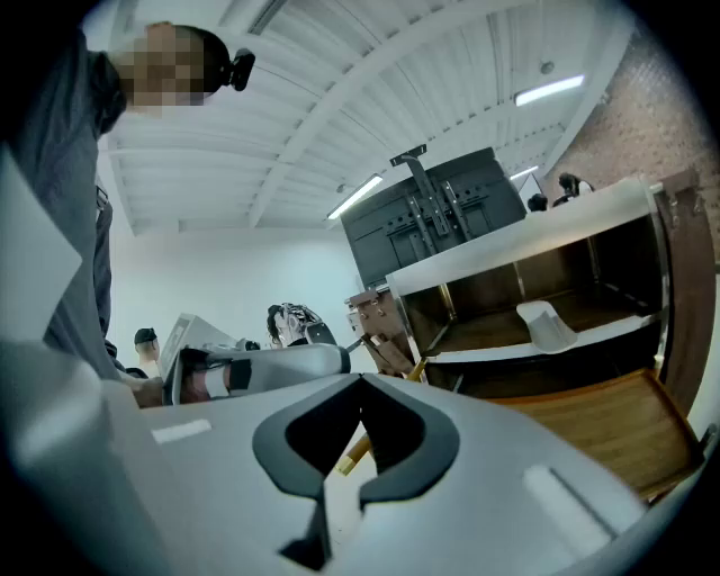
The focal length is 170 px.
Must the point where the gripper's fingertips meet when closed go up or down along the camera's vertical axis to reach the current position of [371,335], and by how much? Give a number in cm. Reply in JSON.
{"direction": "down", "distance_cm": 15.7}

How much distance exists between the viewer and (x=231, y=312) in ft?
6.659

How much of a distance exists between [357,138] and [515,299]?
248.6 cm

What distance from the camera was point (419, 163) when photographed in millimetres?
897

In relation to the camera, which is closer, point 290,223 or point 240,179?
point 240,179

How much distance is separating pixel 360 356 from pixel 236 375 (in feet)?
9.816

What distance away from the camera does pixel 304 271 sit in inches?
120.06

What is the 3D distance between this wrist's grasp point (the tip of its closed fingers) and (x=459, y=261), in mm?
396

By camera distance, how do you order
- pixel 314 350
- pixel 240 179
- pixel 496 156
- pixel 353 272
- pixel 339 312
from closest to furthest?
pixel 314 350
pixel 496 156
pixel 240 179
pixel 339 312
pixel 353 272

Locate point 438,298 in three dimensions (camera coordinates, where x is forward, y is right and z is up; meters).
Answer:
(0.779, 0.370, -0.053)

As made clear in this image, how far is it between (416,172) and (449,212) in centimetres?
32.3

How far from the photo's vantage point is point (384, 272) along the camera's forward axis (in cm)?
113.5

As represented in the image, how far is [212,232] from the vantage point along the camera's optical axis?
206.1 centimetres

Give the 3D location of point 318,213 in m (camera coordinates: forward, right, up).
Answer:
(3.247, -0.865, 1.520)

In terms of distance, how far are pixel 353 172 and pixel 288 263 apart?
191.8 cm

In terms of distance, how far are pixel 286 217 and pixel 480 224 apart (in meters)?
3.106

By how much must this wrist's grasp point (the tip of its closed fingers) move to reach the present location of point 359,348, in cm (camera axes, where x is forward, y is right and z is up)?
(316.9, -3.3, -115.1)

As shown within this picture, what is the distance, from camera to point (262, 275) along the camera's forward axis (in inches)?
98.27

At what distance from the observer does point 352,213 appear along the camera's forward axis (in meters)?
1.193

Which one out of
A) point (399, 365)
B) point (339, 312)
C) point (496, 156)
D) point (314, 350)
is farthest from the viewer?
point (339, 312)

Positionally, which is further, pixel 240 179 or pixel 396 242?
pixel 240 179

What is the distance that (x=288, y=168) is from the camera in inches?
67.14

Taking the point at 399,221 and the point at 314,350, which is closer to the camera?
the point at 314,350

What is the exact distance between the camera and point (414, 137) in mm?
2050

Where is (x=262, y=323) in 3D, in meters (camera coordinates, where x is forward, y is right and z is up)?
(2.296, -1.467, -0.531)

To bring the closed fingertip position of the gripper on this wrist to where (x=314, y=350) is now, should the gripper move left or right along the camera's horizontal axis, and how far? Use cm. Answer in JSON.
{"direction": "left", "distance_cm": 2.2}

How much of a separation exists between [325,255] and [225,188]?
2190 millimetres
